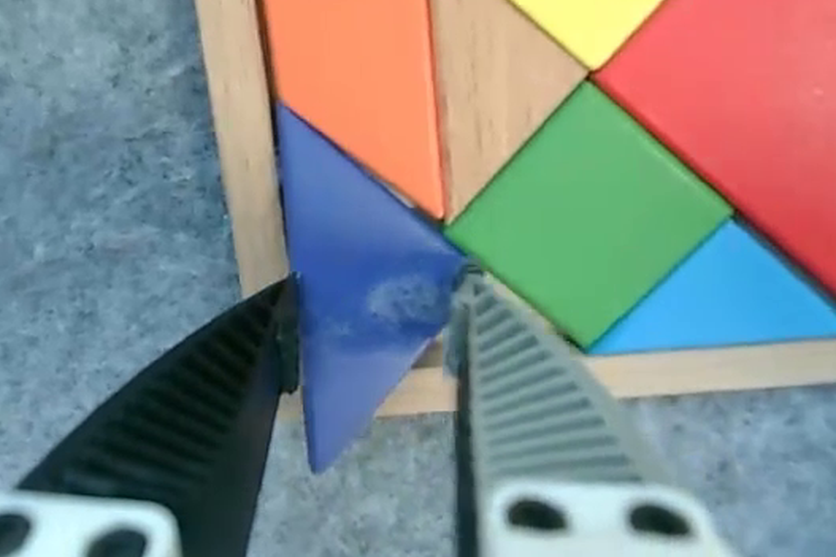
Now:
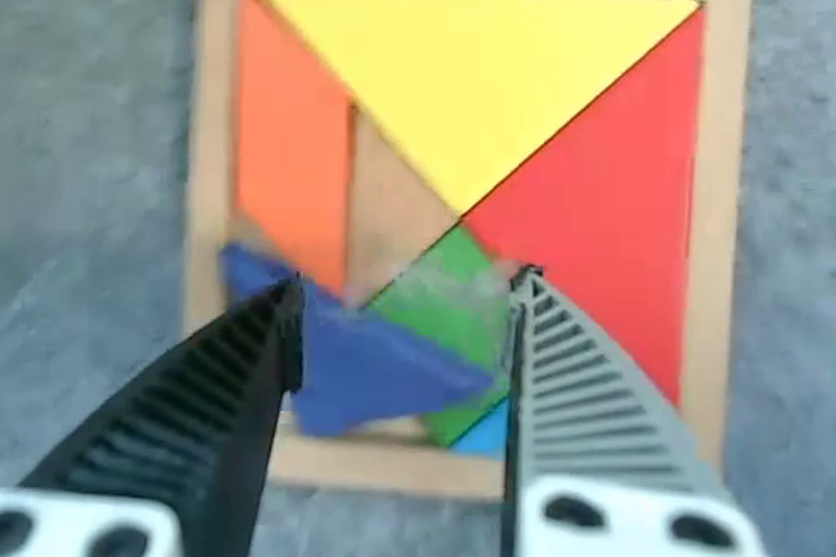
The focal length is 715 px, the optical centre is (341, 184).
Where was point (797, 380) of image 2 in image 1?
out of view
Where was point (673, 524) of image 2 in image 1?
on the gripper
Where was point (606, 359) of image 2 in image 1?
on the gripper
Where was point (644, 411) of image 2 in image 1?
on the gripper
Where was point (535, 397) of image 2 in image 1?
on the gripper
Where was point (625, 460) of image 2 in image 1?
on the gripper
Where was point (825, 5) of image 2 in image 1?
out of view
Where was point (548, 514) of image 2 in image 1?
on the gripper
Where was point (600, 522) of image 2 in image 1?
on the gripper
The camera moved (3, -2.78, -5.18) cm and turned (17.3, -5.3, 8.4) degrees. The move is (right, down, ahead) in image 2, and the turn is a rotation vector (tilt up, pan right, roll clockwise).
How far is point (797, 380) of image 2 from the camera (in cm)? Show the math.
Same point in image 1: out of view, so can't triangulate
Depth ≈ 16.3 cm
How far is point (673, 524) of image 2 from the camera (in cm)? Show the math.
Same point in image 1: it moves with the camera, so can't triangulate
Depth ≈ 7.3 cm
